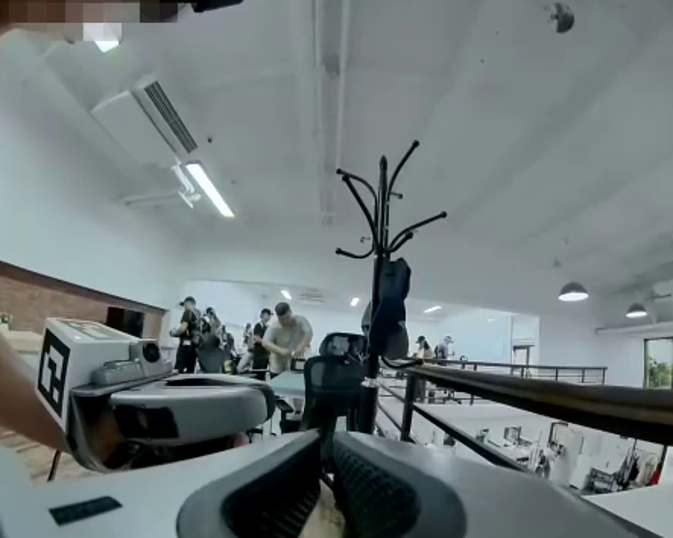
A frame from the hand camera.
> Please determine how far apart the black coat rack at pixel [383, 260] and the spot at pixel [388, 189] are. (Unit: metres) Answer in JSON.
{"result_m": 0.30}
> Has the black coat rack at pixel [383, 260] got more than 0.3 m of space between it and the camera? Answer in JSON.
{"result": true}
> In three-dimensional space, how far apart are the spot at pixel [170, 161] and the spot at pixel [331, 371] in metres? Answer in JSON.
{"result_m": 3.09}
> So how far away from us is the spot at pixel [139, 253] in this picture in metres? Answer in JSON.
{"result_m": 3.54}
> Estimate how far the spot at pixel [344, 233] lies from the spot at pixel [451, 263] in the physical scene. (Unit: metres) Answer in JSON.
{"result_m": 2.43}
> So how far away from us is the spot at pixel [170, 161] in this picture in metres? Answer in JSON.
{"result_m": 2.49}
